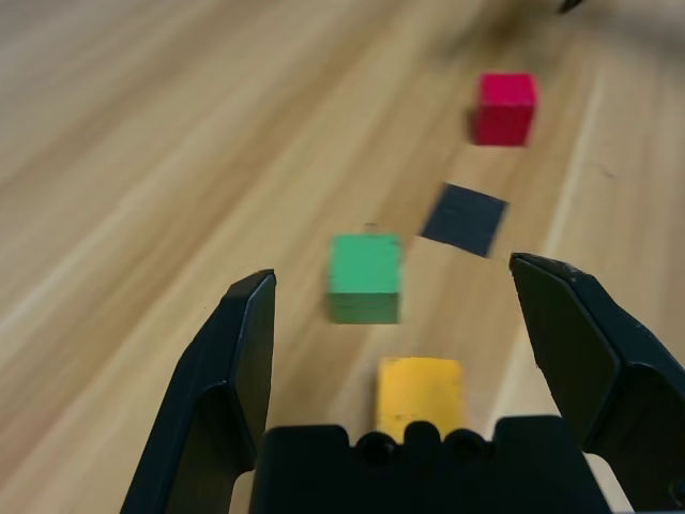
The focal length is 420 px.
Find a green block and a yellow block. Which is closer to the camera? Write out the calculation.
Green block: at (365, 259), depth ~ 24.3 cm
Yellow block: at (420, 388), depth ~ 19.9 cm
Depths: 19.9 < 24.3
Answer: yellow block
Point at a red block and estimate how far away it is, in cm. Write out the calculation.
Pixel: (505, 112)
Endpoints: (503, 146), (506, 74)
Apparent span = sqrt((506 - 503)**2 + (146 - 74)**2) = 72 px
Real span ~ 5.3 cm
Distance from the camera = focal length * real span / apparent span = 420 * 5.3 / 72 = 30.9 cm
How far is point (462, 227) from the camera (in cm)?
29.2
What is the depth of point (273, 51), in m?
0.431
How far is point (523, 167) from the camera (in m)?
0.319
